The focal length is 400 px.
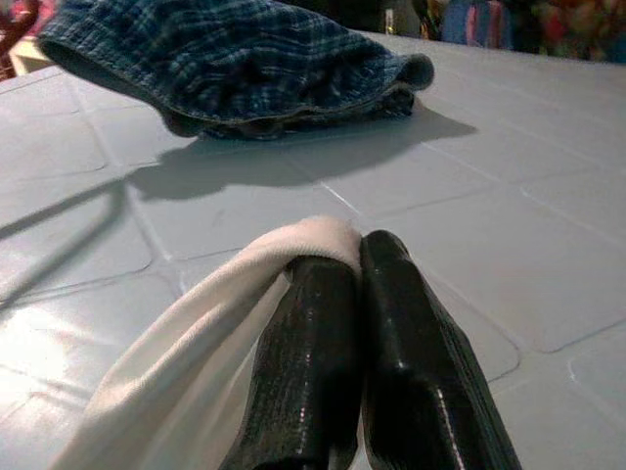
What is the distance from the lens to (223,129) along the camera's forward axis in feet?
1.02

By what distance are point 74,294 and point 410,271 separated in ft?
0.58

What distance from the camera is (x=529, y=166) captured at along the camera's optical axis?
0.32m

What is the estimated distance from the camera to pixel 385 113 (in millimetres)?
368

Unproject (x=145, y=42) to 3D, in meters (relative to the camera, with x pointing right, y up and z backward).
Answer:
(-0.108, 0.121, -0.256)

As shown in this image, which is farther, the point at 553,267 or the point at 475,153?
the point at 475,153

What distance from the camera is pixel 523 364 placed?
170 millimetres

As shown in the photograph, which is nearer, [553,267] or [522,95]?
[553,267]

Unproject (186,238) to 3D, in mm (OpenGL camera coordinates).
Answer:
(-72, -5, -225)

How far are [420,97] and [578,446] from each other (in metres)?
0.36

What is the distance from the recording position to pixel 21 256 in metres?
0.21

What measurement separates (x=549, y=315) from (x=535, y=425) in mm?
62

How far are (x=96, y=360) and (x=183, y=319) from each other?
96 mm

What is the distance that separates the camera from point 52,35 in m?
0.23

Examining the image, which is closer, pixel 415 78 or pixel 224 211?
pixel 224 211

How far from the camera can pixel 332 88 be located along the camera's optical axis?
1.076ft

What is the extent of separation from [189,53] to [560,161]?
304 mm

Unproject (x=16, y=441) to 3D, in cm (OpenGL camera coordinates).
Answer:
(-10.0, -7.1, -13.4)

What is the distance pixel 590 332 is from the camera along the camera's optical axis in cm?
18.6

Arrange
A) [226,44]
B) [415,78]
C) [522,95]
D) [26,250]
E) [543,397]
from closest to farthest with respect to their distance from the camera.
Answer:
[543,397]
[26,250]
[226,44]
[415,78]
[522,95]

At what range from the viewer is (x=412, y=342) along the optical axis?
0.06m

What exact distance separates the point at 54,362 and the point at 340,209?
0.553 ft

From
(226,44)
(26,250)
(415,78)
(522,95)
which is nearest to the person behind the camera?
(26,250)
